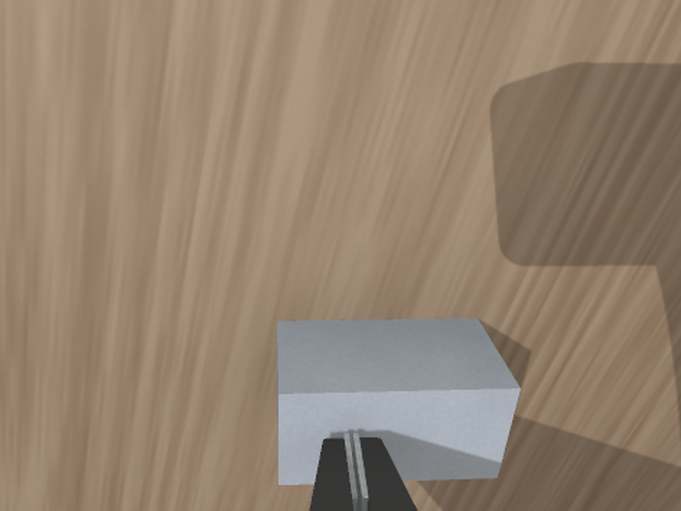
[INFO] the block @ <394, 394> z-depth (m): 0.103
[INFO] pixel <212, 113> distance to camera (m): 0.099
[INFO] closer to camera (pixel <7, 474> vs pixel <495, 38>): pixel <495, 38>
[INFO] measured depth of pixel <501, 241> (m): 0.119
